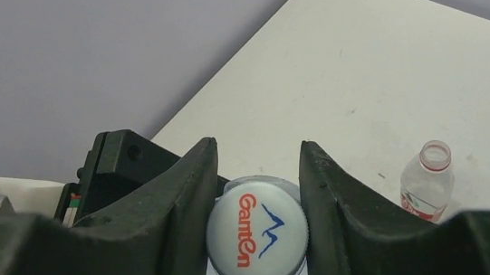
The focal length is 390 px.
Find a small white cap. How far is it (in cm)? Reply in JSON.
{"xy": [255, 224], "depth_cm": 10.6}
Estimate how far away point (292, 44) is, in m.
0.797
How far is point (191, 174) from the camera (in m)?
0.104
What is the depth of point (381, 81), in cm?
68.8
